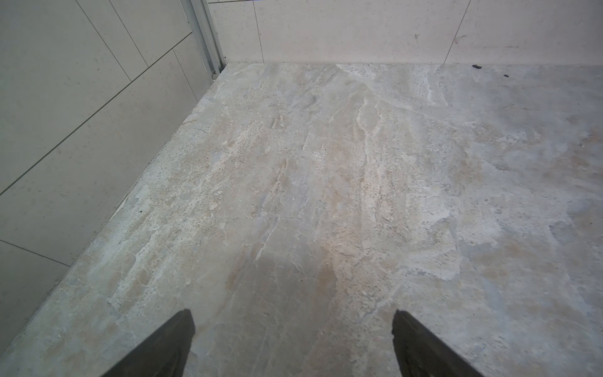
Fingertips to the marble at (344, 193): how far?
[a] 66 millimeters
[b] 124 millimeters
[b] 124 millimeters
